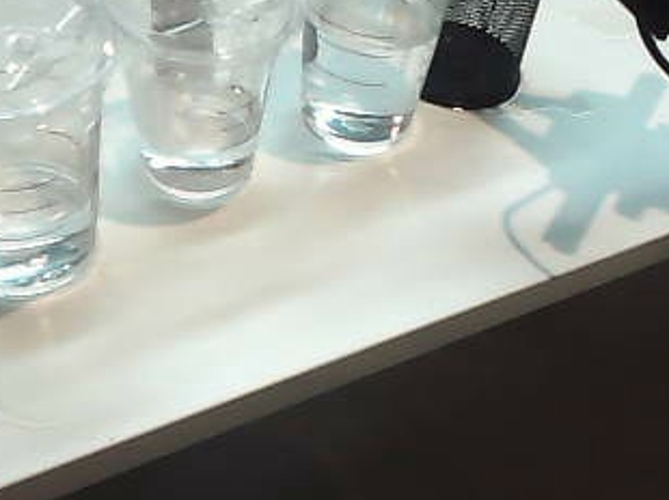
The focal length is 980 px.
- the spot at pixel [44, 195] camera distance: 40.9 cm.
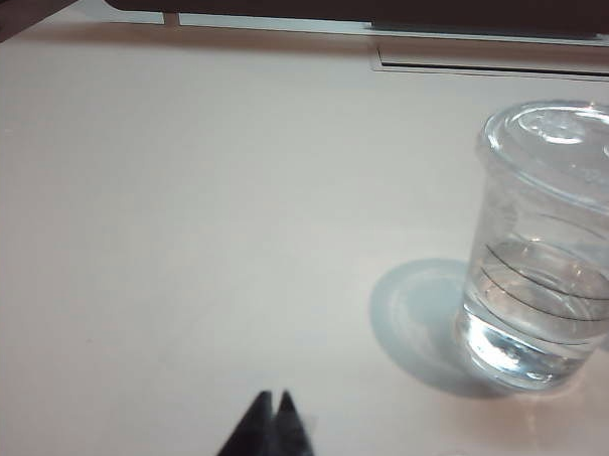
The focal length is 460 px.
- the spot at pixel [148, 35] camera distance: 68.2 cm.
